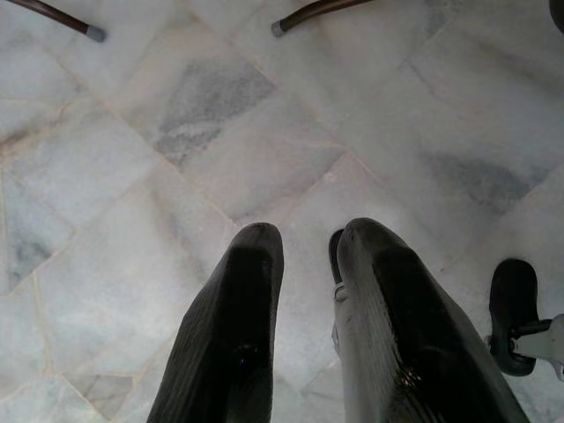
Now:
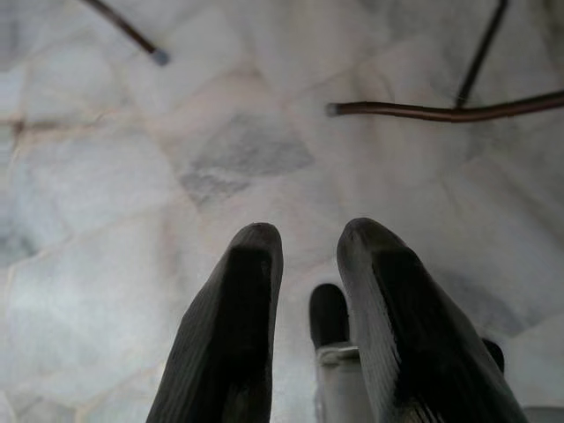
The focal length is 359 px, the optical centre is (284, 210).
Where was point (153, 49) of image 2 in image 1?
[87, 28]
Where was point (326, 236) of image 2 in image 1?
[308, 156]
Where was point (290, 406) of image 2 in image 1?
[318, 323]
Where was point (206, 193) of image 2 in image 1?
[183, 151]
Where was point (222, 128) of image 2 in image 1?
[177, 84]
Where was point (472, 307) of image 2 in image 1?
[473, 182]
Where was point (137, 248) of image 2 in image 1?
[135, 222]
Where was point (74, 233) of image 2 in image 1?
[76, 226]
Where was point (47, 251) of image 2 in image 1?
[58, 250]
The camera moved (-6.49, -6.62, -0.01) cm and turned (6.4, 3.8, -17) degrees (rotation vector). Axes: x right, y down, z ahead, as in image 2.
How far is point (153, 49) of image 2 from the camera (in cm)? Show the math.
In image 1: (87, 28)
Lens distortion: small
With the camera's turn undone = (87, 28) rotated by (-6.4, -3.8, 17) degrees = (123, 20)
Disparity in x = 123 - 153 = -30 px
Pixels from centre = 123 - 284 = -161 px
Depth = (focal length * move right - pixels from centre * move ahead) / disparity = (359 * (-6.49) - (-161) * (-0.01)) / (-30) = (-2329.91 - 1.61) / (-30) = -2331.52 / (-30) = 77.7 cm
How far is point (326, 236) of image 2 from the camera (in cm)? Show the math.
In image 1: (308, 156)
Lens distortion: small
With the camera's turn undone = (308, 156) rotated by (-6.4, -3.8, 17) degrees = (293, 202)
Disparity in y = 202 - 236 = -34 px
Pixels from centre = 202 - 210 = -8 px
Depth = (focal length * move down - pixels from centre * move ahead) / disparity = (359 * (-6.62) - (-8) * (-0.01)) / (-34) = (-2376.58 - 0.08) / (-34) = -2376.66 / (-34) = 69.9 cm
